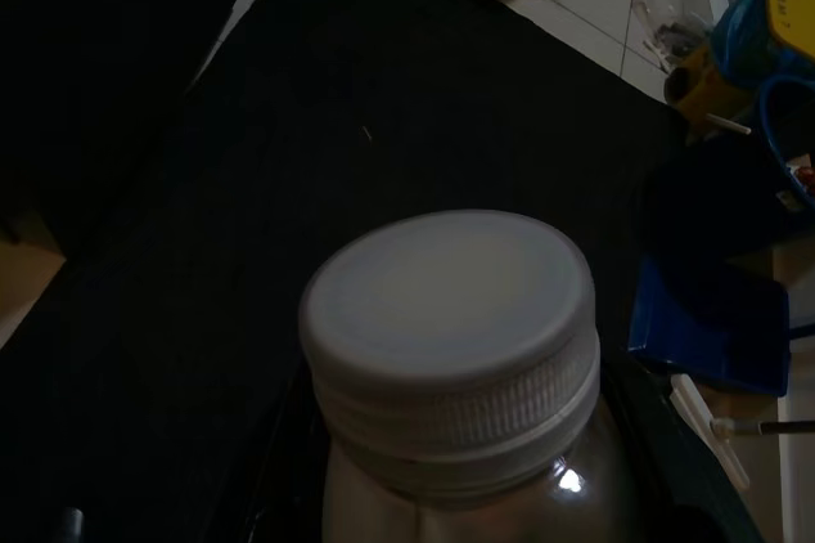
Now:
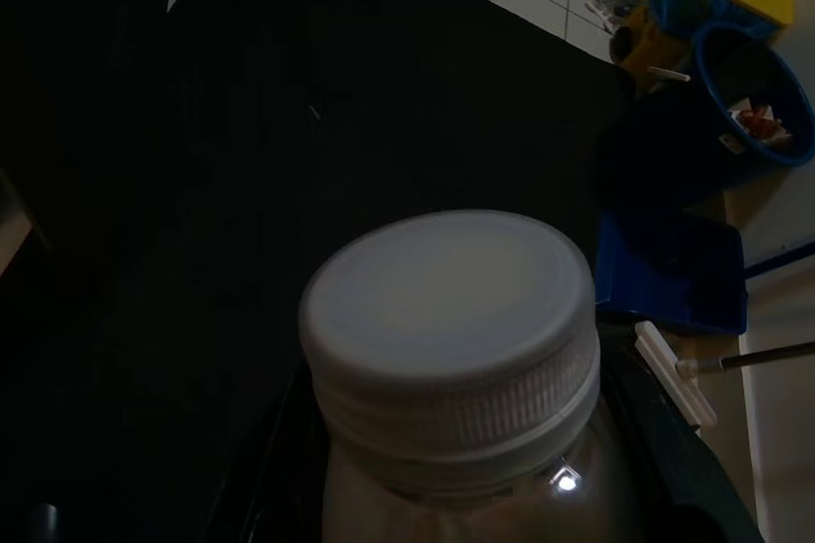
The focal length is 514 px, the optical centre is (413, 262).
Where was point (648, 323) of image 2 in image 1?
[685, 376]
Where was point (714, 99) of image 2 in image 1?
[774, 154]
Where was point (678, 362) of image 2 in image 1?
[713, 420]
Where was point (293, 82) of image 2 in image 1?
[347, 102]
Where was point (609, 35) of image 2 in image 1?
[665, 74]
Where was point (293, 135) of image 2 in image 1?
[343, 155]
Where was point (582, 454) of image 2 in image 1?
on the gripper
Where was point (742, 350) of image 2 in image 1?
[781, 416]
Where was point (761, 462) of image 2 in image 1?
[794, 536]
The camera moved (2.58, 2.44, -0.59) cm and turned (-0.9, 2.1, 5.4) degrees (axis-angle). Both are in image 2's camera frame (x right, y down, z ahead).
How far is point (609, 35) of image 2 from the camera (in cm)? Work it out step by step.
Match in image 1: (665, 74)
Lens distortion: small
Corrected for the turn = (665, 74) rotated by (0.9, -2.1, -5.4) degrees = (625, 46)
Disparity in x = 625 - 609 = 16 px
Pixels from centre = 625 - 413 = 212 px
Depth = (focal length × move right - pixels from centre × move ahead) / disparity = (514 × 2.58 - 212 × (-0.59)) / 16 = (1326.12 - (-125.08)) / 16 = 1451.2 / 16 = 90.7 cm
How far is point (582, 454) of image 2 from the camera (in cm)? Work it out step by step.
Match in image 1: it moves with the camera, so can't triangulate
Depth ≈ 6.6 cm
